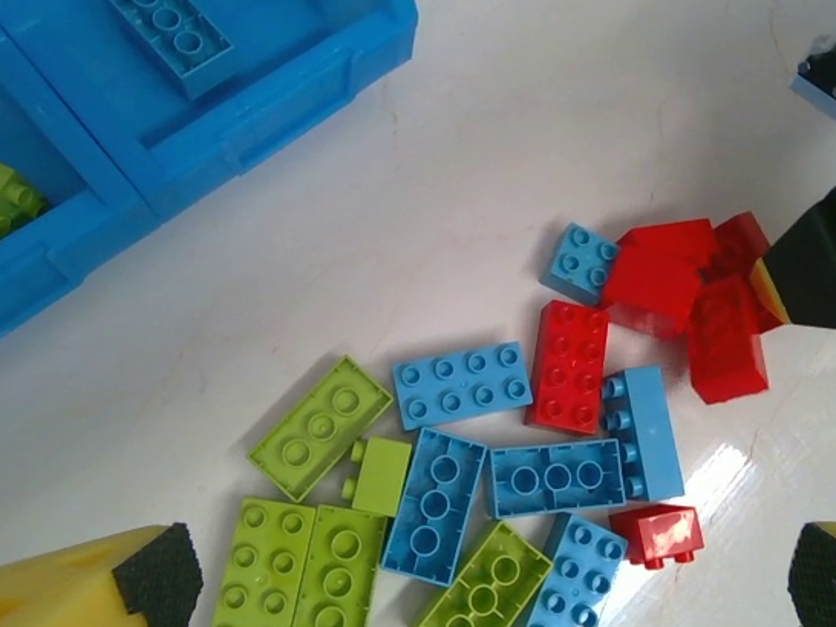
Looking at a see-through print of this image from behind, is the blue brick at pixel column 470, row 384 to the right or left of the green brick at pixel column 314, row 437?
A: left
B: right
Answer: A
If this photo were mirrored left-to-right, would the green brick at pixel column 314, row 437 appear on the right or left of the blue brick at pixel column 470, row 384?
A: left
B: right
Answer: B
